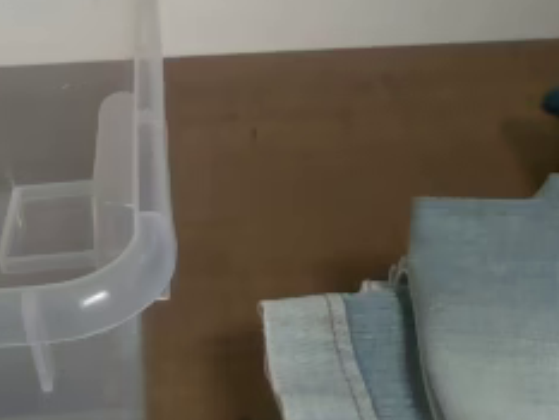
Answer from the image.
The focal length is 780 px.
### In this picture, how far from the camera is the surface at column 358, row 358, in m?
Approximately 0.290 metres.

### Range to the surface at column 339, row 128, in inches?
The camera is 20.5 inches from the surface at column 339, row 128.

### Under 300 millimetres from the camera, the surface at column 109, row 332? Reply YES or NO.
YES

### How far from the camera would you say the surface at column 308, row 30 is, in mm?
626 millimetres, roughly.

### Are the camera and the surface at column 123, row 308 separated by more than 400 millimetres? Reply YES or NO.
NO

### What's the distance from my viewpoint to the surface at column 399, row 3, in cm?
Its depth is about 61.6 centimetres.

